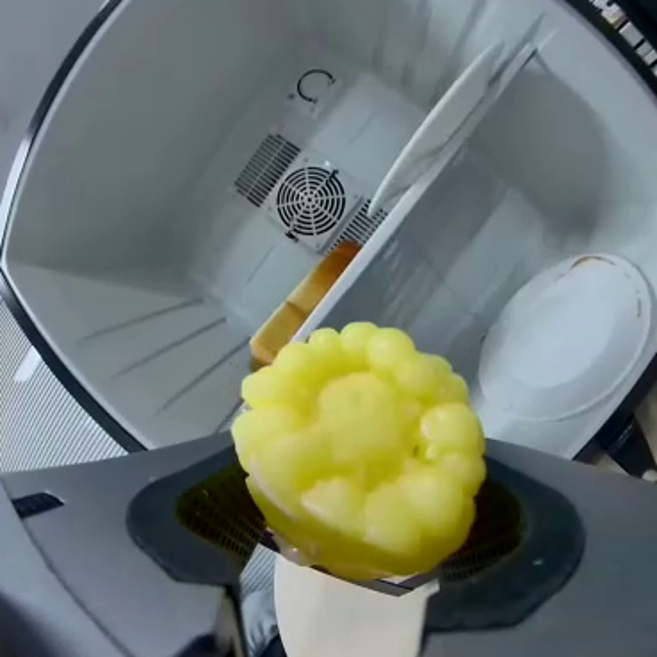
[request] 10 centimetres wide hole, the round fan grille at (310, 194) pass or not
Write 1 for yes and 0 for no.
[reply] 1
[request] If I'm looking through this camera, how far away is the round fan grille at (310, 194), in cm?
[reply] 28.4 centimetres, roughly.
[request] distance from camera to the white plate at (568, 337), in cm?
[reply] It's about 15.8 centimetres away.
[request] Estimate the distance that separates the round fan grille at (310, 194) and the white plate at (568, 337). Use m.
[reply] ~0.275 metres
